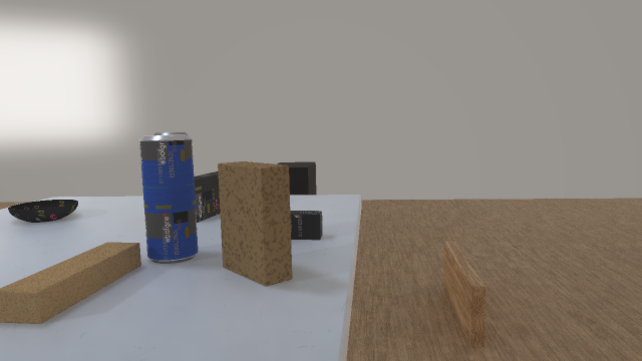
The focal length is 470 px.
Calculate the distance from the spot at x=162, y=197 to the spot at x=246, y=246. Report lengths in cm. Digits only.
11.4
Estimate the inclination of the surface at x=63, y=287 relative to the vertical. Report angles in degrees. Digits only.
1
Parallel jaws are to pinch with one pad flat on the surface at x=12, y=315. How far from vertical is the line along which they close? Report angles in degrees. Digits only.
90
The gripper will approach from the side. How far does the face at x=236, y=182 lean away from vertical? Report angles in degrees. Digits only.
0
